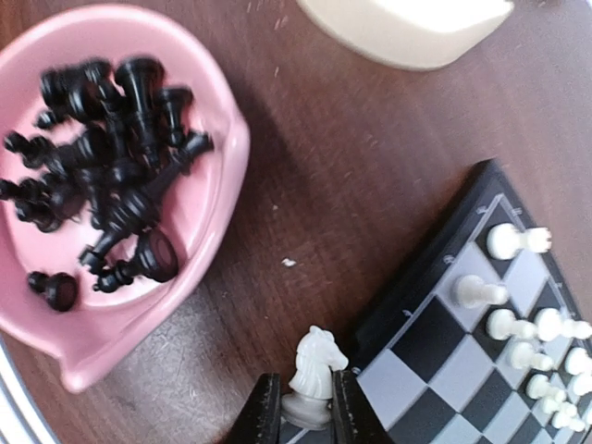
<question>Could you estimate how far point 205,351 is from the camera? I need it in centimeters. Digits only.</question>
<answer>12.2</answer>
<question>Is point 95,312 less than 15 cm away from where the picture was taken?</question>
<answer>Yes.</answer>
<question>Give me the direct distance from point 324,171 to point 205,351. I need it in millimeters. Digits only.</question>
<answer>95</answer>
